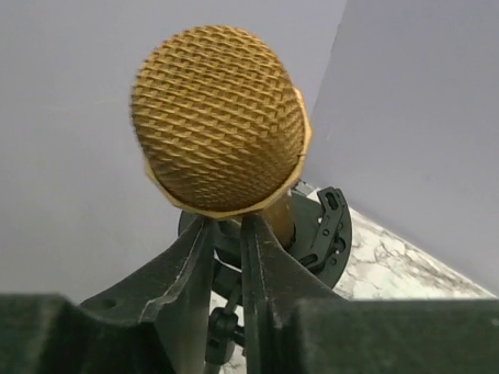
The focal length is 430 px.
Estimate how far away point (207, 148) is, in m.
0.101
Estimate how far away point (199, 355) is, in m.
0.106
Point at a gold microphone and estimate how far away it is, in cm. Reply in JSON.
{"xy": [218, 112], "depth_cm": 10.0}
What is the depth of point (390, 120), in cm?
65.2
